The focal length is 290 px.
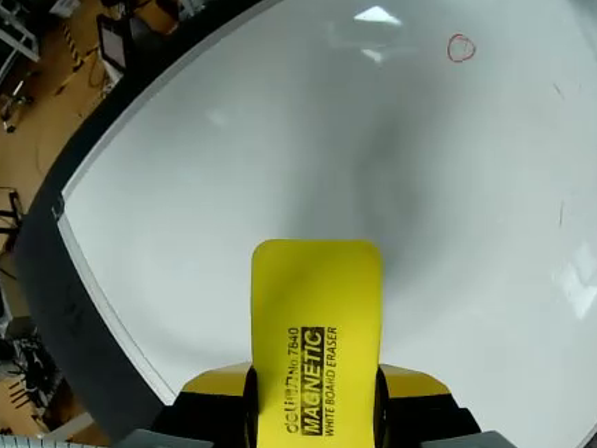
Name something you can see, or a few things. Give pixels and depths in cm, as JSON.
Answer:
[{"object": "eraser", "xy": [316, 320], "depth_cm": 9.0}]

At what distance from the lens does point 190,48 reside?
218 millimetres

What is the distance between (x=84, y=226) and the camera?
0.695 ft

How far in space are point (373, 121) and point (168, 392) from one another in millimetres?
258

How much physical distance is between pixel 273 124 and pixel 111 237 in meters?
0.160

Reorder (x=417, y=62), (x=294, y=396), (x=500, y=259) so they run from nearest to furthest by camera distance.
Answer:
(x=294, y=396), (x=500, y=259), (x=417, y=62)

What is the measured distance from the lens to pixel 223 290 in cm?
19.0

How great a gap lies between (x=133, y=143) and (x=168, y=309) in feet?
0.460

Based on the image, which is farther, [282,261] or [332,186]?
[332,186]

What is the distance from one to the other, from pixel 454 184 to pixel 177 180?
199 mm

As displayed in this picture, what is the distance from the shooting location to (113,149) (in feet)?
0.707

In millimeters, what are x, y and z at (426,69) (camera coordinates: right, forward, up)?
(97, 188, 123)

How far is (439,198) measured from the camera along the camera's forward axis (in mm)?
178

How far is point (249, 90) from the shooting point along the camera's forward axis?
0.666ft

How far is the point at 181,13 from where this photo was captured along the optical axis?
0.785 m

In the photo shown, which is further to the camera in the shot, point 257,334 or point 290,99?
point 290,99

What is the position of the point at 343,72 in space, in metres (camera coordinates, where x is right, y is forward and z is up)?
(0.032, 0.195, 0.115)

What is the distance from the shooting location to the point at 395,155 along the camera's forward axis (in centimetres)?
18.4
